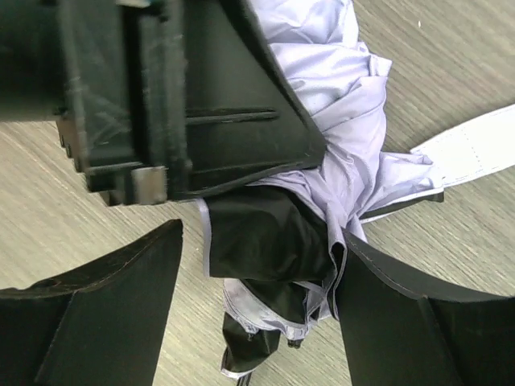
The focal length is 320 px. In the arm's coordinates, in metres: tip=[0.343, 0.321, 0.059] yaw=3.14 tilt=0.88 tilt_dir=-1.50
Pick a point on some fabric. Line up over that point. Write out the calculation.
Fabric: pixel (274, 240)
Spot straight below the gripper: (252, 230)
Offset right in the image ≈ 0.011 m
Offset up in the image ≈ -0.002 m
Image right, in the arm's axes = (cos(yaw), sin(yaw)) = (cos(3.14), sin(3.14)) = (-1.000, 0.002)
Image up, in the arm's axes = (-sin(yaw), cos(yaw)) = (-0.002, -1.000)
Move = offset right × image right + offset up × image up = 0.011 × (-1.000, 0.002) + (-0.002) × (-0.002, -1.000) = (-0.011, 0.002) m
Target = tip + move = (0.343, 0.321) + (-0.011, 0.002) = (0.332, 0.323) m
Length of the move = √((-0.011)² + 0.002²) = 0.011 m
Lined up before the move (within 0.02 m)? 0.011 < 0.02, so yes
